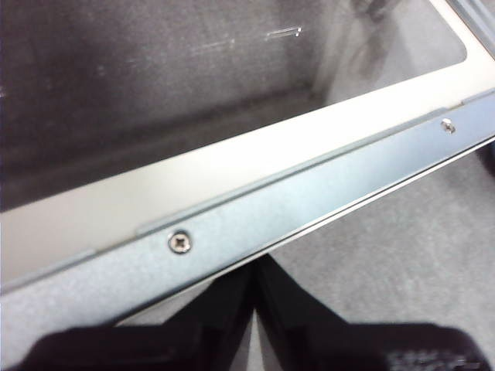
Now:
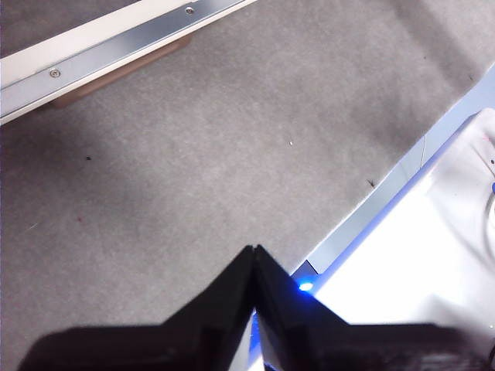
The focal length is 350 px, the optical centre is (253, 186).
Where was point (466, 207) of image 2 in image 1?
out of view
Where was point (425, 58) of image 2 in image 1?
out of view
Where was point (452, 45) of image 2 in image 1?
out of view
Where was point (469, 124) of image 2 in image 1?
out of view
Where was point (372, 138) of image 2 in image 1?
out of view
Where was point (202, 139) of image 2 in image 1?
hidden
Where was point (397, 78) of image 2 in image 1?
out of view
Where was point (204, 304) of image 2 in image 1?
on the gripper
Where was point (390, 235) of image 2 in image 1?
out of view
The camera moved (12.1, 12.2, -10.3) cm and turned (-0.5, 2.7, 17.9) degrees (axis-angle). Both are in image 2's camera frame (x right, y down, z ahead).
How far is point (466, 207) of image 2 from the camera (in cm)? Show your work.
Same point in image 1: out of view, so can't triangulate
Depth by eye ≈ 41.6 cm
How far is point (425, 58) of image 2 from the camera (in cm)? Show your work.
Same point in image 1: out of view, so can't triangulate
Depth by eye ≈ 45.2 cm
